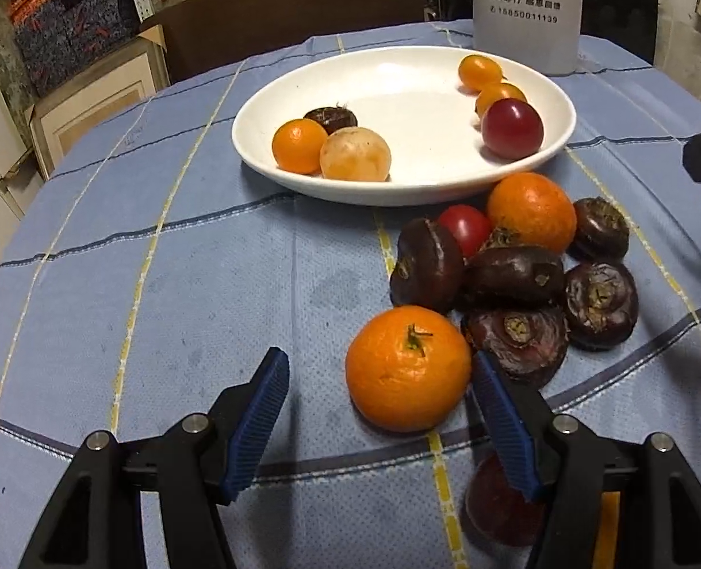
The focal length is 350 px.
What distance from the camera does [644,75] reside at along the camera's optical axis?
28.3 cm

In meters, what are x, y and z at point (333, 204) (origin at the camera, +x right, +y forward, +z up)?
(-0.011, 0.212, 0.049)

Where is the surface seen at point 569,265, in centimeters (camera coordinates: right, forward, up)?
(11.3, 15.8, 0.9)

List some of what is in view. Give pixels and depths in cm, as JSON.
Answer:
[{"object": "red tomato", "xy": [465, 229], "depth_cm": 15.2}, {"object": "dark red fruit", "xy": [500, 509], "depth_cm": 8.0}, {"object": "red plum", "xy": [511, 128], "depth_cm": 18.0}, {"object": "white plate", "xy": [413, 78], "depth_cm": 30.3}, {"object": "blue checked tablecloth", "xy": [154, 291], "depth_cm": 19.6}]

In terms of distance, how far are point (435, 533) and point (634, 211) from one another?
0.218 meters

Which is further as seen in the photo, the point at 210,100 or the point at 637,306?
the point at 210,100

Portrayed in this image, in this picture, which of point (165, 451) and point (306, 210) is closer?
point (165, 451)

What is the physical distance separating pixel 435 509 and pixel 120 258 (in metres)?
0.251

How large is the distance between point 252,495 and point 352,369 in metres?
0.069

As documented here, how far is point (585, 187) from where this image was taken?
192mm

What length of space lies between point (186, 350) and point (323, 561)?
0.120 metres

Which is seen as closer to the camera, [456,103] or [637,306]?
[637,306]

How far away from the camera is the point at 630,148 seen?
8.27 inches

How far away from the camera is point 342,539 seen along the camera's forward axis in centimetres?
10.6

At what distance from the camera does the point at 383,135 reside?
0.247 metres

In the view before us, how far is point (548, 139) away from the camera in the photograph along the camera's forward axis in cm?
19.3

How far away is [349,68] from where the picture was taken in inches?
12.17

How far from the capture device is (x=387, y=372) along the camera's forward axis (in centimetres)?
10.9
